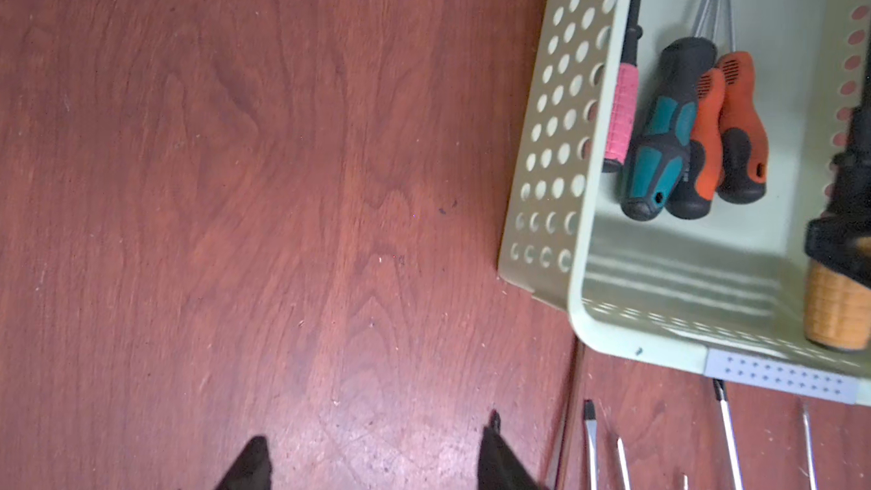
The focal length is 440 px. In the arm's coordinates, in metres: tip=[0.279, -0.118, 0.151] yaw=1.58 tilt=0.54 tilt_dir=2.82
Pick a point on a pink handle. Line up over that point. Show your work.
Pink handle: pixel (623, 145)
Going straight down, the gripper lands at: (330, 309)
Offset right in the image ≈ 0.157 m
Offset up in the image ≈ 0.083 m
Image right, in the arm's axes = (cos(yaw), sin(yaw)) = (cos(1.58), sin(1.58)) = (-0.009, 1.000)
Image up, in the arm's axes = (-sin(yaw), cos(yaw)) = (-1.000, -0.009)
Move = offset right * image right + offset up * image up = 0.157 * (-0.009, 1.000) + 0.083 * (-1.000, -0.009) = (-0.084, 0.156) m
Goal = tip + move = (0.279, -0.118) + (-0.084, 0.156) = (0.195, 0.038) m
Length of the move = sqrt((-0.084)^2 + 0.156^2) = 0.177 m
Lined up before the move (within 0.02 m)? 0.177 >= 0.02, so no
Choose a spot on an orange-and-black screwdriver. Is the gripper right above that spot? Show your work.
Orange-and-black screwdriver: pixel (744, 139)
Going straight down, the gripper lands at: (330, 309)
Offset right in the image ≈ 0.234 m
Offset up in the image ≈ 0.088 m
Image right, in the arm's axes = (cos(yaw), sin(yaw)) = (cos(1.58), sin(1.58)) = (-0.009, 1.000)
Image up, in the arm's axes = (-sin(yaw), cos(yaw)) = (-1.000, -0.009)
Move = offset right * image right + offset up * image up = 0.234 * (-0.009, 1.000) + 0.088 * (-1.000, -0.009) = (-0.090, 0.233) m
Goal = tip + move = (0.279, -0.118) + (-0.090, 0.233) = (0.189, 0.115) m
Length of the move = sqrt((-0.090)^2 + 0.233^2) = 0.250 m
Lined up (within 0.02 m)? 0.250 >= 0.02, so no
